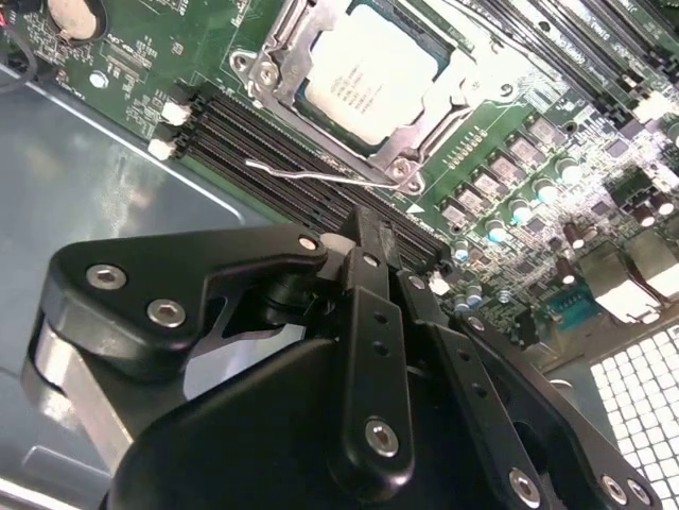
(1) What depth does the camera see the bright steel bracket near [446, 101] at?
Solution: 16.9 centimetres
(2) The cpu near [371, 80] to the bright steel bracket near [446, 101], how far?
Solution: 3.1 centimetres
(3) I need to know which is nearer the camera, the surface at [588, 180] or the surface at [129, 251].
Solution: the surface at [129, 251]
(4) how much further back is the surface at [502, 366] compared to the surface at [325, 459]
Solution: 4.2 centimetres
(5) What's the camera's distance to the cpu near [371, 80]?
Solution: 16.7 centimetres
(6) Could you check which is nearer to the camera, the surface at [425, 197] or the surface at [389, 105]?
Solution: the surface at [389, 105]
(7) Estimate the distance between the camera and the surface at [139, 120].
Solution: 20.3 centimetres
(8) Report the point-to-point distance between the surface at [139, 120] and the surface at [425, 197].
Solution: 14.4 centimetres
